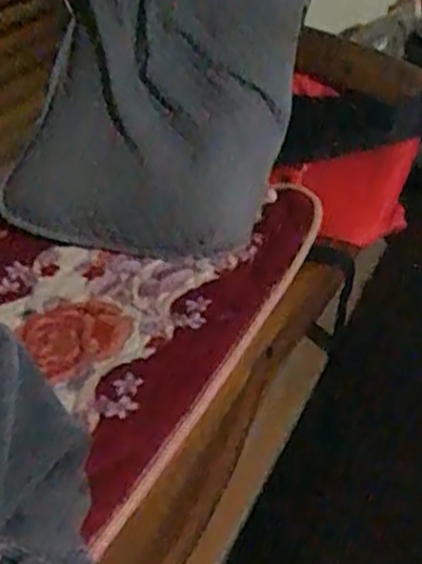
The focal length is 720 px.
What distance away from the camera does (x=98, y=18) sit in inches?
45.35

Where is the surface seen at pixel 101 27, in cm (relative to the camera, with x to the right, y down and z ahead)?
(-17.0, -39.7, 114.9)

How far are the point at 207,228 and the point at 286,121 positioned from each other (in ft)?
0.69

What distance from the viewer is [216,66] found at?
3.547ft

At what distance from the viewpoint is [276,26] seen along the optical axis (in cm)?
107.9

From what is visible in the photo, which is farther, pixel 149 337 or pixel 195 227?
pixel 195 227

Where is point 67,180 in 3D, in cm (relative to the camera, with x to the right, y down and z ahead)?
(-21.8, -15.4, 112.1)

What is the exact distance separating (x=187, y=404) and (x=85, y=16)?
677 millimetres

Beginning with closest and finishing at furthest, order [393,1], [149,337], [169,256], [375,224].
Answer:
[149,337] → [169,256] → [375,224] → [393,1]

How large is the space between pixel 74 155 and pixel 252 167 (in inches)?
10.73

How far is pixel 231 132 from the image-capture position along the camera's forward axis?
3.544ft

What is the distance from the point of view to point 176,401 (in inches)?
32.24

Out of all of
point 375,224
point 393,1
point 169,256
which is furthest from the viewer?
point 393,1

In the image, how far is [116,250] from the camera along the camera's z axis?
3.529ft

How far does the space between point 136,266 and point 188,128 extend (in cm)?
22.3

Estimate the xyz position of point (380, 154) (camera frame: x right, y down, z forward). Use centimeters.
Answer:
(25.7, -19.3, 108.4)

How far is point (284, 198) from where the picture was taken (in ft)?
3.50

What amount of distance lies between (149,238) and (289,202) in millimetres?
212

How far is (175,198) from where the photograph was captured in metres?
1.07

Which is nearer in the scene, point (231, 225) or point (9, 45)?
point (231, 225)

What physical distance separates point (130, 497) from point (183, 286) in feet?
1.08

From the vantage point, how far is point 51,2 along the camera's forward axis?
1.17m

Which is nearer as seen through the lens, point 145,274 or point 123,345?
point 123,345
